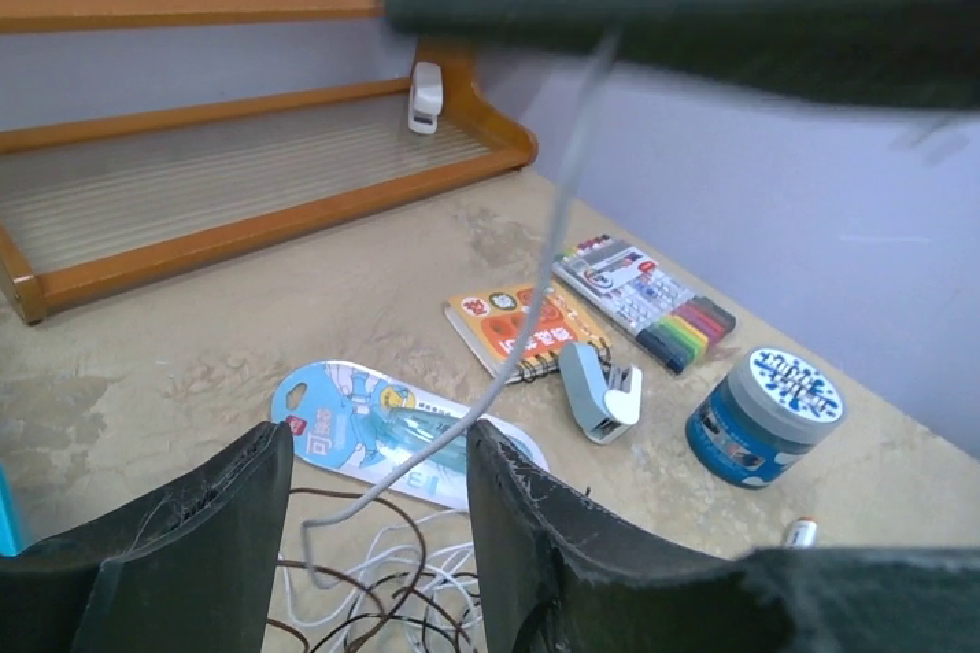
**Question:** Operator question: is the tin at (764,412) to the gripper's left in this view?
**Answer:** no

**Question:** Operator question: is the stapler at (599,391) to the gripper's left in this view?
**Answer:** no

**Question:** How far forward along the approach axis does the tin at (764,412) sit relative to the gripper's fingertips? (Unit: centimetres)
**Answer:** 11.8 centimeters

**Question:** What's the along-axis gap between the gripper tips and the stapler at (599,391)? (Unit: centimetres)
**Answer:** 14.3 centimeters

